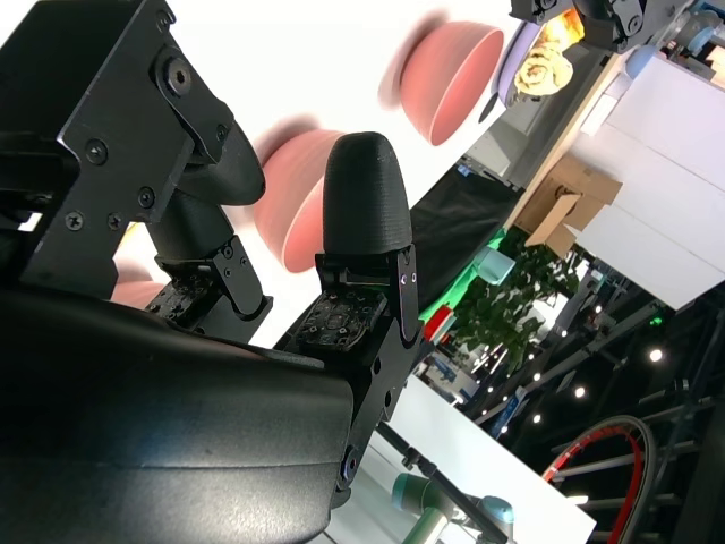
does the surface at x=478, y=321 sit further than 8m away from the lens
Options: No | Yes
No
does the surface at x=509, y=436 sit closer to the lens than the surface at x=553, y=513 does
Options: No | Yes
No
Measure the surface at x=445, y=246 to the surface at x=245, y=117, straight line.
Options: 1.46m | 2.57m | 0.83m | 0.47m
0.83m
